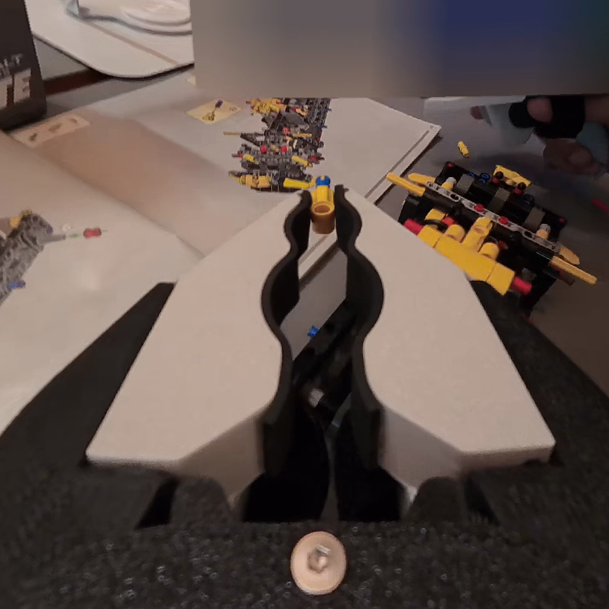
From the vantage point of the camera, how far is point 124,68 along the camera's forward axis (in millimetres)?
345

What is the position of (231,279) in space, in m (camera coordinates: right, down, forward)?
(-0.014, -0.006, 0.097)

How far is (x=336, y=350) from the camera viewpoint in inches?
7.99

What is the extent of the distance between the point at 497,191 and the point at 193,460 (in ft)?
0.919

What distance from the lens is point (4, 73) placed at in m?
0.254

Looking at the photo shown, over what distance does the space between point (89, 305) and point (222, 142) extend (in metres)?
0.158

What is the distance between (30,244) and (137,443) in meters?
0.174

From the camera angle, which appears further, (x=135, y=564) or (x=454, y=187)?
(x=454, y=187)

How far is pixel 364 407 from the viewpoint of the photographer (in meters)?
0.076

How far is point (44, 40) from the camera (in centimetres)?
35.5

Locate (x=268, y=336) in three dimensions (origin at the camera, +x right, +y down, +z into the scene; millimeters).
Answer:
(-6, 5, 84)

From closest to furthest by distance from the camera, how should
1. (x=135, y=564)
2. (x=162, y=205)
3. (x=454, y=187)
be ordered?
(x=135, y=564) < (x=162, y=205) < (x=454, y=187)

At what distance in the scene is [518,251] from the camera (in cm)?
24.6

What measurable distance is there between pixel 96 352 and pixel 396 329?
0.051 meters

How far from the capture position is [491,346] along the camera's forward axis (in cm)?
8.1

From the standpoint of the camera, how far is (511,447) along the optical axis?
67mm
